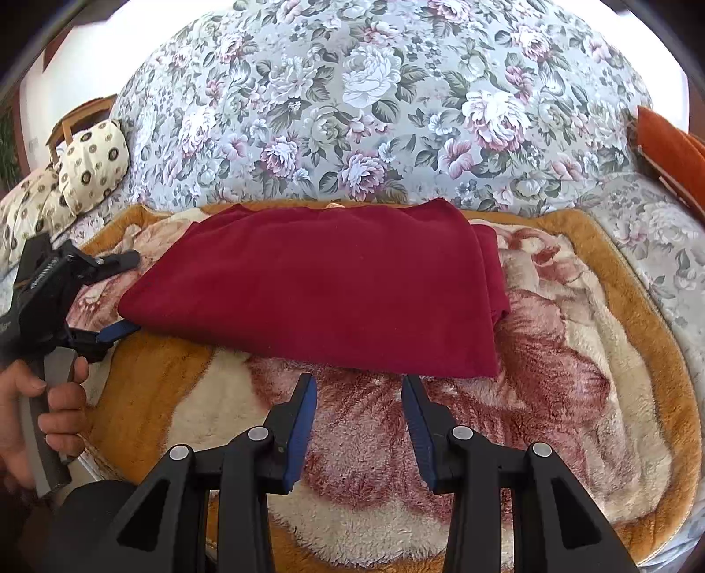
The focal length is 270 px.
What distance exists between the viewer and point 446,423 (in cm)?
8.5

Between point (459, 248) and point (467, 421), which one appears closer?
point (467, 421)

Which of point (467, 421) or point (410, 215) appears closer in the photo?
point (467, 421)

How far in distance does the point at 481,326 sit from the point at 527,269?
0.138 metres

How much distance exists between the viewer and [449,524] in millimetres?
110

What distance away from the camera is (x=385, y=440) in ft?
0.499

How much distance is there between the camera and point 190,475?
0.190ft

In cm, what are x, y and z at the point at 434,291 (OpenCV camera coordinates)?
(6.2, -1.7, 20.8)

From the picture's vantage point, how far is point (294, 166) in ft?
1.379

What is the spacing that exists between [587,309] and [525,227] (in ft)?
0.544

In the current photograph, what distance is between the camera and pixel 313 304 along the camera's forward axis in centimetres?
20.5

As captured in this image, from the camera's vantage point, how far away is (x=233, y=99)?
38.9cm

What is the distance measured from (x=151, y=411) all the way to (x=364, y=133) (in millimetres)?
466

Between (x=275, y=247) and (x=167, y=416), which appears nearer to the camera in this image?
(x=167, y=416)

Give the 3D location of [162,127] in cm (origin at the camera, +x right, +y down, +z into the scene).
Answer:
(-47.9, -46.2, 42.8)

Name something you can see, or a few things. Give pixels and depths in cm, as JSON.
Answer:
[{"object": "red garment", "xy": [322, 282], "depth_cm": 21.8}, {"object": "plush floral blanket", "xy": [573, 335], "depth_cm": 18.4}, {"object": "grey flowered quilt", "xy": [375, 110], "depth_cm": 35.9}]

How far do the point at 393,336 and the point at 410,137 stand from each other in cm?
35.1

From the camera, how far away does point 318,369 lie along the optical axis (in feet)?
0.626
